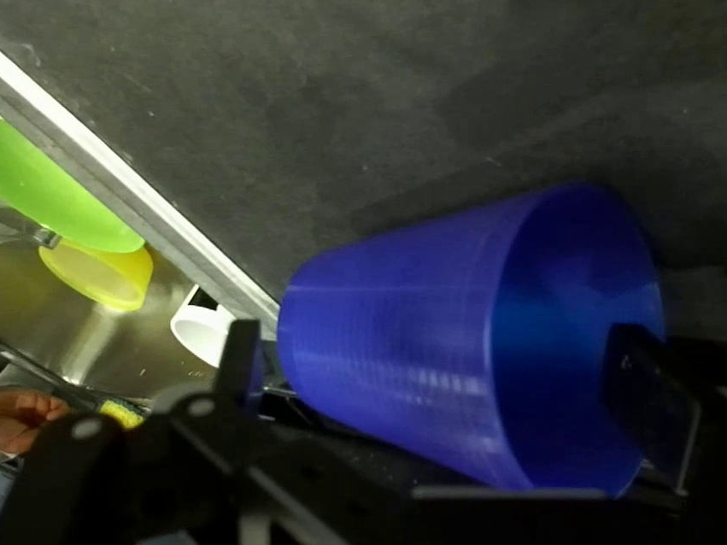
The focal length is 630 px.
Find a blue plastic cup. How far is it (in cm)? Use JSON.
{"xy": [448, 316], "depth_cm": 14.3}
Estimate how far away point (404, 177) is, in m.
0.195
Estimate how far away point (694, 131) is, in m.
0.141
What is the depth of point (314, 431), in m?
0.248
